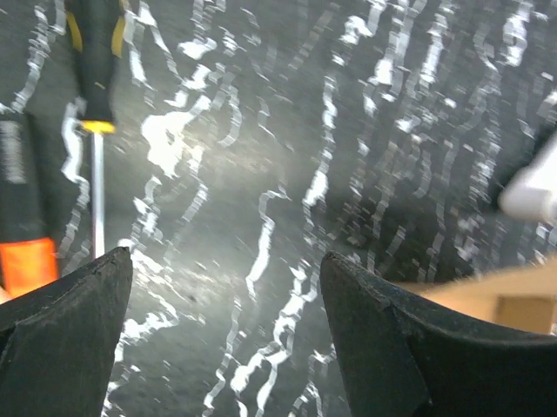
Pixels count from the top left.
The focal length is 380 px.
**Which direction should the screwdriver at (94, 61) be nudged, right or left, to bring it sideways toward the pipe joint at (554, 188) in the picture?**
Right

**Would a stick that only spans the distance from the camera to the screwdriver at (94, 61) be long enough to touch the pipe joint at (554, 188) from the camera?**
No

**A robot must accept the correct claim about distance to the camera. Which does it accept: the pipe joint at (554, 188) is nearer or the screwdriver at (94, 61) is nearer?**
The screwdriver is nearer

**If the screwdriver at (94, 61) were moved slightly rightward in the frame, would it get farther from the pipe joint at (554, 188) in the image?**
No

